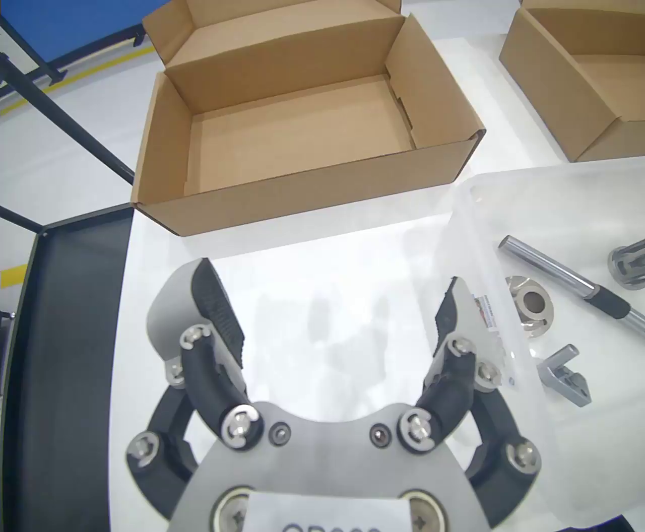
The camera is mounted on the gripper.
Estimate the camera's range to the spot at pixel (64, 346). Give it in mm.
380 mm
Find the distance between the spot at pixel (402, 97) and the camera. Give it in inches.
11.6 in
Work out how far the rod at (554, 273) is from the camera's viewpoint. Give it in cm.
20.8 cm
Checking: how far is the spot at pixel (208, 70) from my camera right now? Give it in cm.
28.1 cm
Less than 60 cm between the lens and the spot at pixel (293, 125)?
yes
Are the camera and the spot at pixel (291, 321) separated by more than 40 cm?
no
